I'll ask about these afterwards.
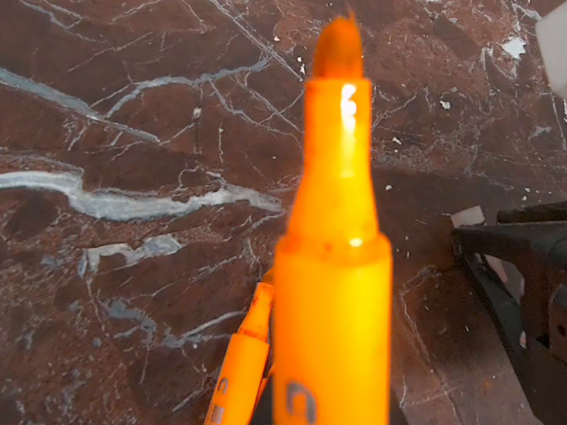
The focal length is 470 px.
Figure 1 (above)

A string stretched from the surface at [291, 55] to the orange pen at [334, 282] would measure 8 inches.
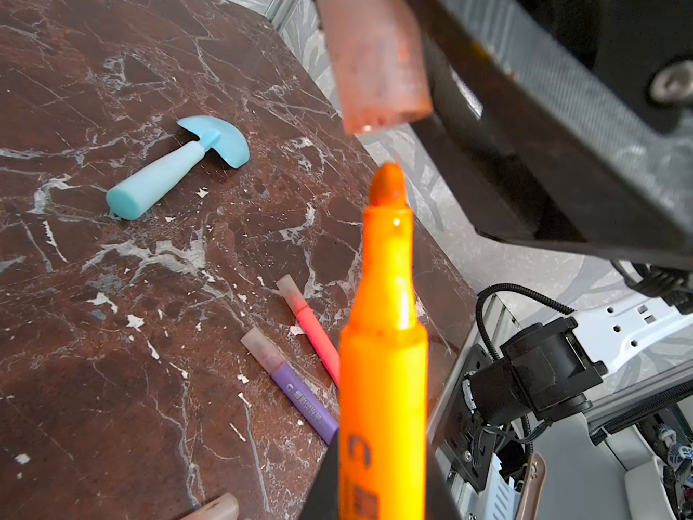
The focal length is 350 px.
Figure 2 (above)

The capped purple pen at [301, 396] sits 11 inches from the camera.
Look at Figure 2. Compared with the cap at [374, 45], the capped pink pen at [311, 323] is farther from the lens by 11 inches.
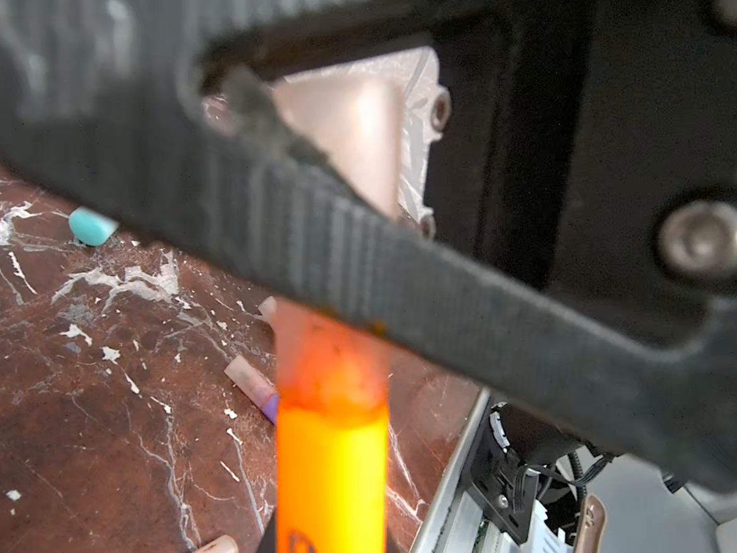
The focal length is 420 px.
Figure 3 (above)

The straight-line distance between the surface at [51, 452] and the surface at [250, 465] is 4 inches.
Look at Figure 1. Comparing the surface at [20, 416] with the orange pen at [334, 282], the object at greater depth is the surface at [20, 416].
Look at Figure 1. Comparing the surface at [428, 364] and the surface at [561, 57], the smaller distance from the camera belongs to the surface at [561, 57].
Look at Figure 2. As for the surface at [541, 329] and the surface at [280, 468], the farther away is the surface at [541, 329].
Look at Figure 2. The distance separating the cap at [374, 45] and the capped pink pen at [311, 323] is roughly 12 inches.
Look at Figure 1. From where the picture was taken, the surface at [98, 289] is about 7 inches away.
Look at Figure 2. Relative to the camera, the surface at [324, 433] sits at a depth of 11 inches.
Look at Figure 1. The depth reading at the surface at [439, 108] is 10 inches.
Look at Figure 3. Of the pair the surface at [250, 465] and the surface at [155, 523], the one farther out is the surface at [250, 465].
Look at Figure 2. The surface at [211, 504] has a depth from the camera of 8 inches.
